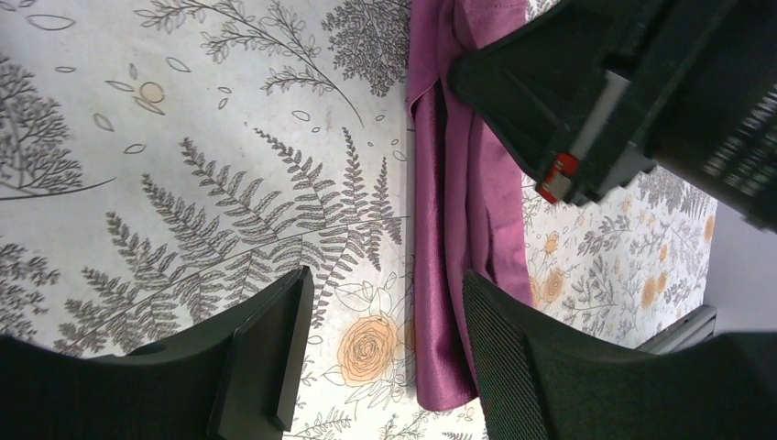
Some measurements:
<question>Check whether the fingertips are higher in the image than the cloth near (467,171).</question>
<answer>no</answer>
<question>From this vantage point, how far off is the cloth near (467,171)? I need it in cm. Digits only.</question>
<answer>22.1</answer>
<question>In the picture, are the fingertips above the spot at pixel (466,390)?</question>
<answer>yes</answer>
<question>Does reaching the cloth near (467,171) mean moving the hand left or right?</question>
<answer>right</answer>
